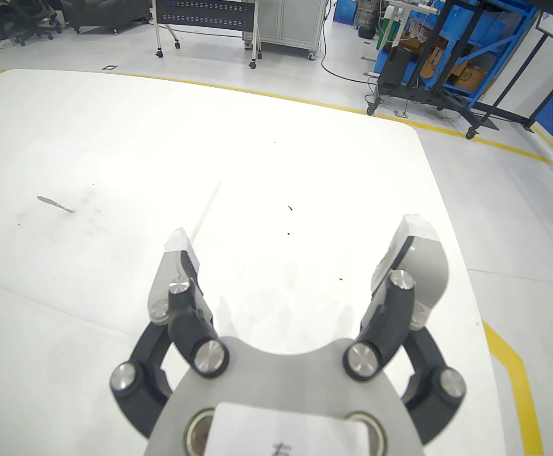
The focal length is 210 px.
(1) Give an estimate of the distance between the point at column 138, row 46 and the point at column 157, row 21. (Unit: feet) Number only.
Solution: 2.2
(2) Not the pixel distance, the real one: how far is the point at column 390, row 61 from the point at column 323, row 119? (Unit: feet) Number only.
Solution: 6.5
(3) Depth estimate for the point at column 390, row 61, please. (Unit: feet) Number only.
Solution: 5.7
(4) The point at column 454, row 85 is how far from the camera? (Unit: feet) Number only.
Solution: 6.6
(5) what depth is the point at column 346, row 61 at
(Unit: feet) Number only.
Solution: 9.2
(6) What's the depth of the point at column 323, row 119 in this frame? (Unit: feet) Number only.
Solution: 1.3
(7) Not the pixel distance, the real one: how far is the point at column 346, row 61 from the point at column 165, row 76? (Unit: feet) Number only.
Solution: 7.8
